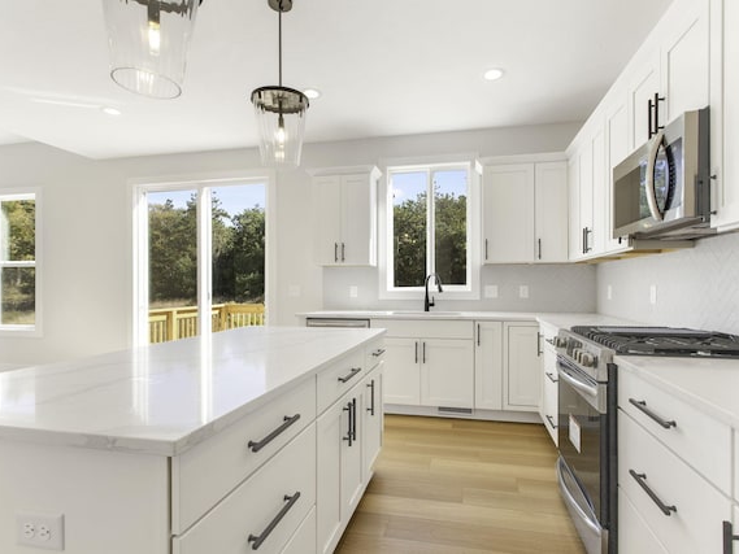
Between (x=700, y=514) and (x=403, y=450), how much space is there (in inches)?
81.8

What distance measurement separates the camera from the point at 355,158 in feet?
14.4

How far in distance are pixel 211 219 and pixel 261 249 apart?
2.57ft

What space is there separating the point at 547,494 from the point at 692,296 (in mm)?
1394

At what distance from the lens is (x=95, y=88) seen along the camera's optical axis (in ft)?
11.0

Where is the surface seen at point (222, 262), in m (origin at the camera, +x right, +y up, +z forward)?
(-1.78, 0.17, 4.94)

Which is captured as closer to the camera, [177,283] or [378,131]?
[378,131]

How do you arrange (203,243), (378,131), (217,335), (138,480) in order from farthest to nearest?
(203,243) > (378,131) > (217,335) > (138,480)

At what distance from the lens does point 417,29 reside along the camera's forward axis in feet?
8.00

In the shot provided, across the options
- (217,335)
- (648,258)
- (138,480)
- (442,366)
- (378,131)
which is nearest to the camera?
(138,480)

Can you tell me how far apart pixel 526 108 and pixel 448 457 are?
301cm

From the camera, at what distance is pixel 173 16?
1304 mm

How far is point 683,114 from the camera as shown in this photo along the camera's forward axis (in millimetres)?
1434

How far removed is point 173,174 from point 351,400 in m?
4.29

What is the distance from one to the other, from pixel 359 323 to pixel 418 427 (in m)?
1.04

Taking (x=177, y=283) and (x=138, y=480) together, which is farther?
(x=177, y=283)

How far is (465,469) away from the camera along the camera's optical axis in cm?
255

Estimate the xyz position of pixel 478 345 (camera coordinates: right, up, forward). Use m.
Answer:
(0.95, -0.60, 3.41)

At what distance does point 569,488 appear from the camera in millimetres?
1955

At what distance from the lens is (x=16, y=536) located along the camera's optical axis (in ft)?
2.88

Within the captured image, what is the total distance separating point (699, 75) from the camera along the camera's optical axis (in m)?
1.48

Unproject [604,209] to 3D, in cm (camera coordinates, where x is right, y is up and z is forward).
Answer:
(155, 45, 255)

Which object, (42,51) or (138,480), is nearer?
(138,480)
